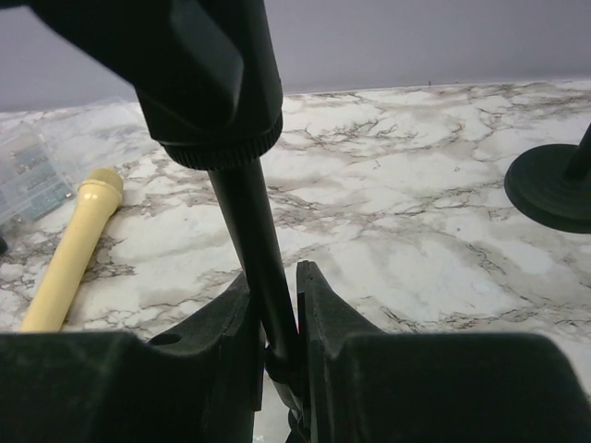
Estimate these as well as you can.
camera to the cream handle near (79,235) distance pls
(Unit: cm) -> Its depth is about 38.8 cm.
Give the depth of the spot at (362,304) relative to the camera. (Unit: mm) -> 318 mm from the camera.
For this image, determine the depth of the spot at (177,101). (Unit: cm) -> The depth is 5.1 cm.
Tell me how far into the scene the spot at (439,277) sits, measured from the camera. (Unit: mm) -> The spot at (439,277) sits about 321 mm away.
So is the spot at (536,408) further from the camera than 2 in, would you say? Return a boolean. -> False
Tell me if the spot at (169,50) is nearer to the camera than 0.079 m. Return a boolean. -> True
